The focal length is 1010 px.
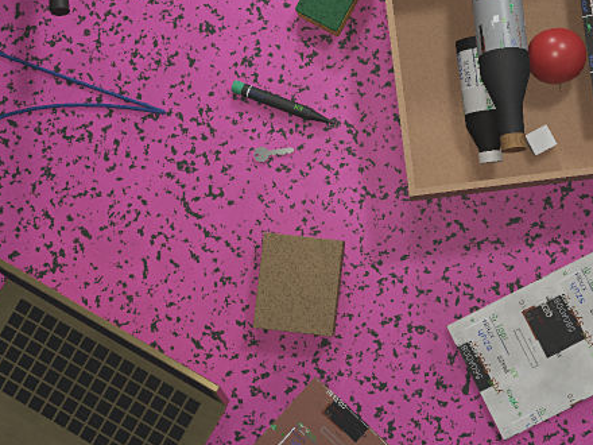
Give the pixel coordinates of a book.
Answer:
(557, 341)

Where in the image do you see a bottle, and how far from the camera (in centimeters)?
(502,43), 115.6 centimeters

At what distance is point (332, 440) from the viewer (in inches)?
49.52

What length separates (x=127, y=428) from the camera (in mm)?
1293

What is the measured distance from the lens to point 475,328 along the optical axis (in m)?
1.248

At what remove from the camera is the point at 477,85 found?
1.214 meters

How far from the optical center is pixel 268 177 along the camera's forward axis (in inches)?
50.99

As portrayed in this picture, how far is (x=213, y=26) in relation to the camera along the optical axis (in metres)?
1.310

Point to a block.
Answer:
(539,140)

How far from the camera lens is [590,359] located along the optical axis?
4.034 feet
